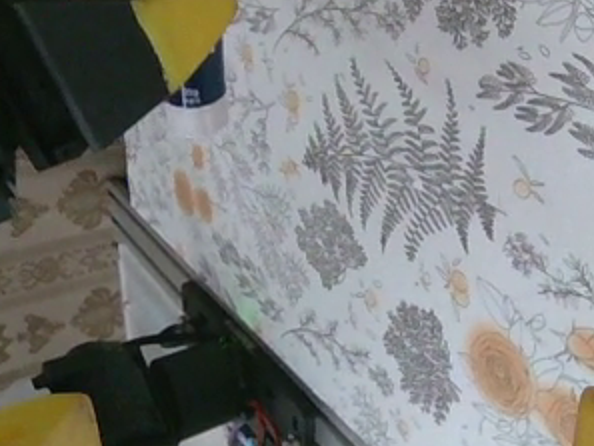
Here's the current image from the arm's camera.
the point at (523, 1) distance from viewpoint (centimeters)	28.4
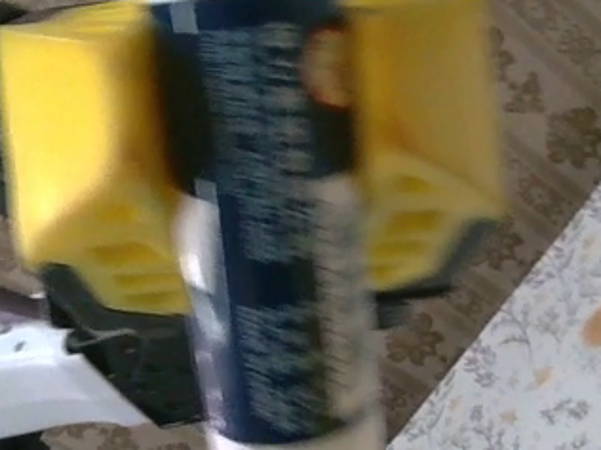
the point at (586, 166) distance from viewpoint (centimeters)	79.8
